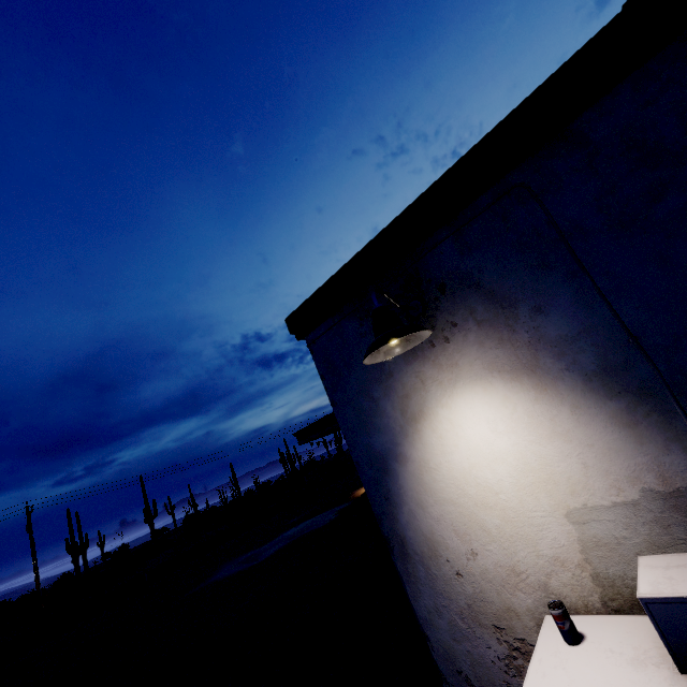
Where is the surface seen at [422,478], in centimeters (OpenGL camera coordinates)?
(61, -103, -264)

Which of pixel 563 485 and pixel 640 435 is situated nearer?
pixel 640 435

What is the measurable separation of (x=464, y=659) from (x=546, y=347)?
7.67 ft

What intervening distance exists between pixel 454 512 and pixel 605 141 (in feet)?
8.06

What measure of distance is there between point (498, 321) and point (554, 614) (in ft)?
5.40

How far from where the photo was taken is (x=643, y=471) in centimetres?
179

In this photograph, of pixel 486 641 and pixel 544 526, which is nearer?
pixel 544 526

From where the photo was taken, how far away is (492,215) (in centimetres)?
221

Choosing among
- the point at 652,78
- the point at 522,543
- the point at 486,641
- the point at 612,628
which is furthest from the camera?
the point at 486,641

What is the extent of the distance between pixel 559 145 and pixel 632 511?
2.05 metres

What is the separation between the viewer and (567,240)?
194cm

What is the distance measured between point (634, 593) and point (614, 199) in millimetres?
2098

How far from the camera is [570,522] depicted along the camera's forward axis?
6.60 feet

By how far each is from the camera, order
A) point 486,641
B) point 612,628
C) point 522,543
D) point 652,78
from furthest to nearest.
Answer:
point 486,641, point 522,543, point 612,628, point 652,78

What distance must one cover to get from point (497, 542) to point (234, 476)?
68403 millimetres

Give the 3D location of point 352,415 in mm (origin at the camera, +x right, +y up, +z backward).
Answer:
(81, -646, -3062)

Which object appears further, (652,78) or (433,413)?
(433,413)

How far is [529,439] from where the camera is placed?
7.00 ft

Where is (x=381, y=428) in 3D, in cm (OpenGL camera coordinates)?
(32, -71, -286)

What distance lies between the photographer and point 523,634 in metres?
2.22

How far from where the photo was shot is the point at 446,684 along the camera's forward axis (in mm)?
2596

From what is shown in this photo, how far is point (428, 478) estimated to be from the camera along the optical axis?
2.60 metres

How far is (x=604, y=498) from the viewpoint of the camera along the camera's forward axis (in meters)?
1.90
